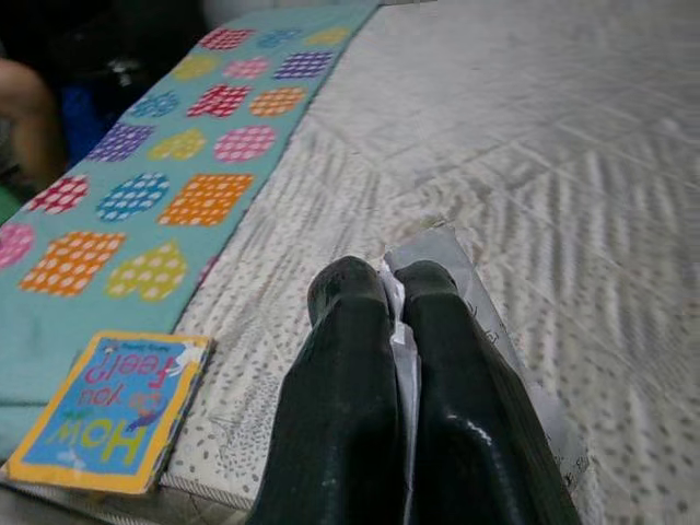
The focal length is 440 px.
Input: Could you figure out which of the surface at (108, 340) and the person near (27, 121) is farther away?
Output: the person near (27, 121)
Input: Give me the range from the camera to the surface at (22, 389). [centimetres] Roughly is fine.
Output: 55 centimetres
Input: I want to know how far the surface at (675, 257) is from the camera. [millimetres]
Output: 515 millimetres
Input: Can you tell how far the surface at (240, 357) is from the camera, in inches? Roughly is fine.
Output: 21 inches
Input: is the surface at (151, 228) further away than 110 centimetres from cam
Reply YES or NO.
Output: NO
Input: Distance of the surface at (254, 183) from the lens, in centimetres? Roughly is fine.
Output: 78 centimetres
